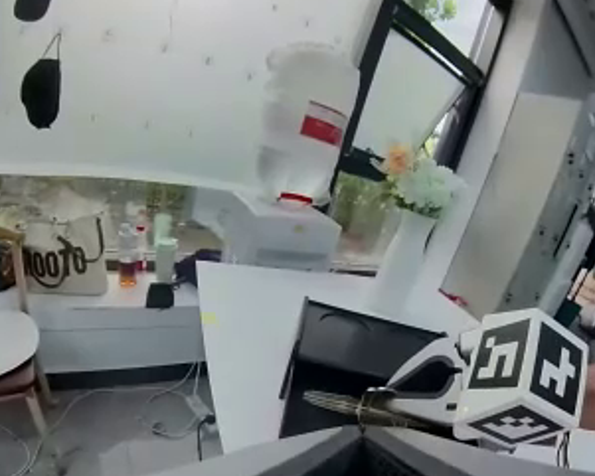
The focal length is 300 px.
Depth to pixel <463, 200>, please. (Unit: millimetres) 1798 millimetres
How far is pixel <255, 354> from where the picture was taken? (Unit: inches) 16.1 inches
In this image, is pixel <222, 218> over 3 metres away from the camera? no
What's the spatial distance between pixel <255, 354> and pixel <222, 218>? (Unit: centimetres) 120.7 centimetres
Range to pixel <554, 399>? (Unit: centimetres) 13.1 centimetres
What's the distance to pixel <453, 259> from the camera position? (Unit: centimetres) 180.5 centimetres
